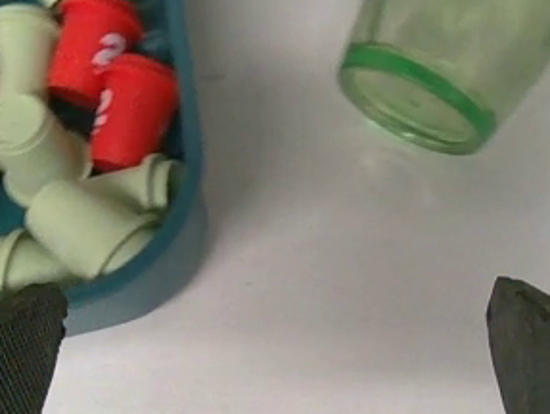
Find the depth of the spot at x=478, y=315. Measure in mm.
274 mm
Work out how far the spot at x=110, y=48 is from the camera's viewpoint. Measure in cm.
31.1 cm
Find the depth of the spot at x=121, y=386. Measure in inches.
11.0 in
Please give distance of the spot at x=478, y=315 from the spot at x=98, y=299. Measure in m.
0.136 m
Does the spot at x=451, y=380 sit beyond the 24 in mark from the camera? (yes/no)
no
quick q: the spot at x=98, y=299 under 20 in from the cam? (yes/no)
yes
